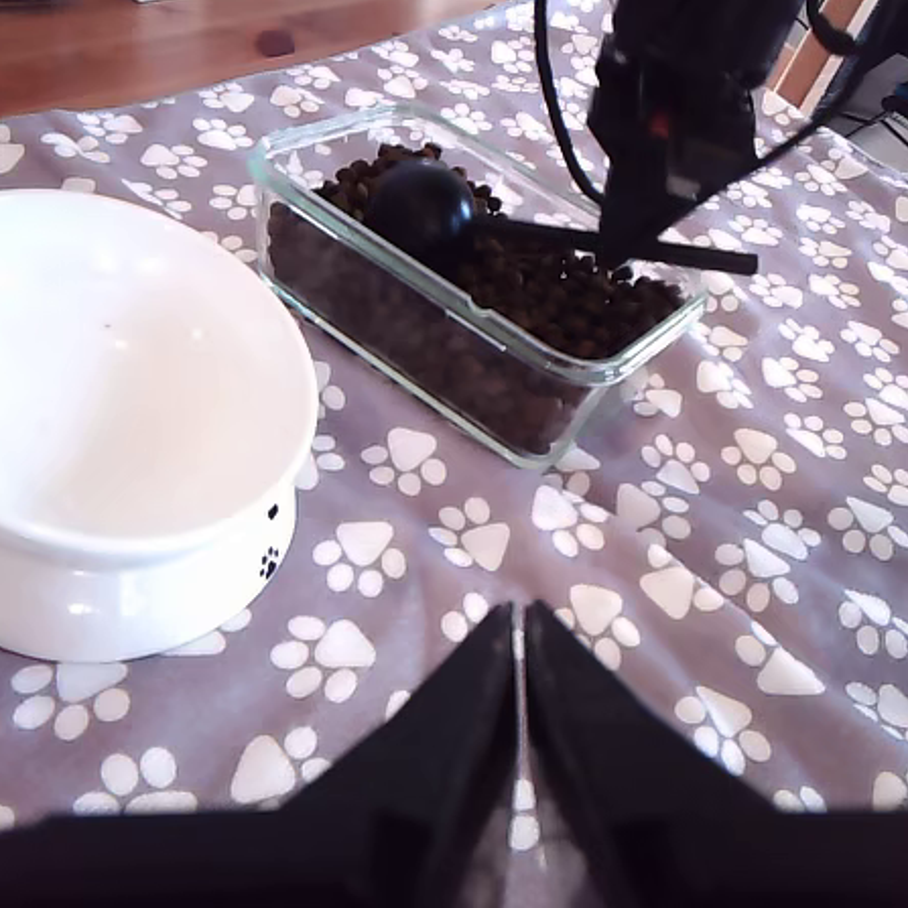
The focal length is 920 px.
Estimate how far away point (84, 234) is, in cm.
30.2
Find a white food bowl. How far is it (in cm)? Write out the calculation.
Location: (57, 391)
Edge pixels: (10, 192), (183, 643)
Size in pixels = sqrt((183 - 10)**2 + (643 - 192)**2) = 483 px
Actual size ~ 15.0 cm
Depth = focal length * actual size / size in pixels = 920 * 15.0 / 483 = 28.6 cm
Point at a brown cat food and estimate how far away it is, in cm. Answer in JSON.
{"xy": [565, 297], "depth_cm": 40.6}
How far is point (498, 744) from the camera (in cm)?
10.6
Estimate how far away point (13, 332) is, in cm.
28.8
